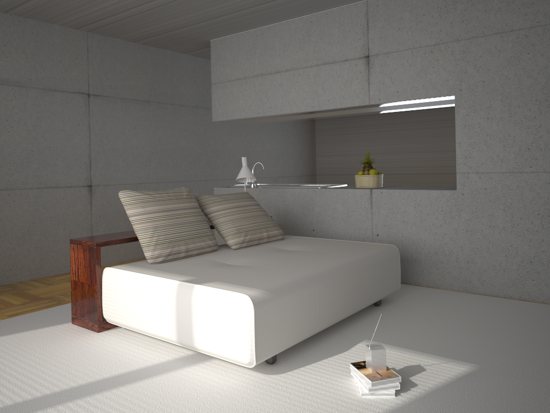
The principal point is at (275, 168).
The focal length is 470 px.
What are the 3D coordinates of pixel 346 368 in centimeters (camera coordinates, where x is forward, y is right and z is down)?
(301, 45, 127)

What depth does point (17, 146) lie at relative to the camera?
561cm

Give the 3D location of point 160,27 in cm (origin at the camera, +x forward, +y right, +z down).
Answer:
(619, -149, -184)

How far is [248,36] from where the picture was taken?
644 centimetres

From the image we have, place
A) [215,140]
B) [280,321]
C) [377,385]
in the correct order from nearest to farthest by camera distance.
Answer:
[377,385] → [280,321] → [215,140]

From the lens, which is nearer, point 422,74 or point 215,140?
point 422,74

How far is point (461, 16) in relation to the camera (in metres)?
4.71

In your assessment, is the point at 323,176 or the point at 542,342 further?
the point at 323,176

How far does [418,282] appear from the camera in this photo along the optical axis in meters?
5.02

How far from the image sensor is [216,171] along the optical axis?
26.8 feet

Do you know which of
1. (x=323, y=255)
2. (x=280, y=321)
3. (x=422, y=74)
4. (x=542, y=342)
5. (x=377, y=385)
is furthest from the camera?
(x=422, y=74)

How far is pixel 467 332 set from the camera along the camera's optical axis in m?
3.61

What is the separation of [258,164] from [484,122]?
508 centimetres

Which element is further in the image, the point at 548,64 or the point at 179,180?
the point at 179,180

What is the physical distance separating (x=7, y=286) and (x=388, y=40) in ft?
16.7

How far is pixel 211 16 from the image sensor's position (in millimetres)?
5802

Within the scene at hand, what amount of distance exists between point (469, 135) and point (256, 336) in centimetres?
305

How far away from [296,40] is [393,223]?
2549 millimetres

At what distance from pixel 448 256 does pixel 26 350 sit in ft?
12.6

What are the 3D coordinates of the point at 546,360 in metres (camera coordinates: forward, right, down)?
(3.07, 1.75, 1.24)

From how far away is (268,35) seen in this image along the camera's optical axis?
6.22 metres

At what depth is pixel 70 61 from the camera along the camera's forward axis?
242 inches

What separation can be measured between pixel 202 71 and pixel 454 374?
247 inches
